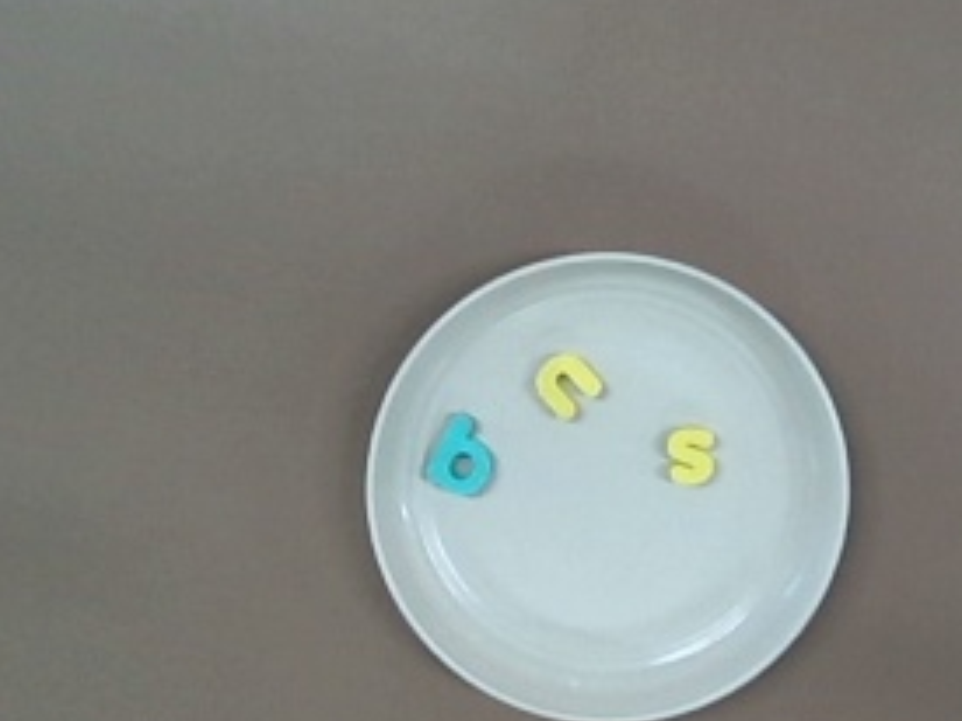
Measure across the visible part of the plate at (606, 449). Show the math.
Actual span ≈ 20.0 cm
Edge pixels: (369, 488), (848, 488)
Span in the image = 848 − 369 = 479 px
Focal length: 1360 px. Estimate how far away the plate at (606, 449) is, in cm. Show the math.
Depth = focal length × actual span / span in the image = 1360 × 20.0 / 479 = 56.8 cm
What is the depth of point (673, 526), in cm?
58.1
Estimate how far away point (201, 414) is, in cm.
57.5
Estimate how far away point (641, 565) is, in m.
0.584
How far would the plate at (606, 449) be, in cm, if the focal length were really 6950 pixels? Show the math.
Depth = focal length × actual span / span in the image = 6950 × 20.0 / 479 = 290.2 cm
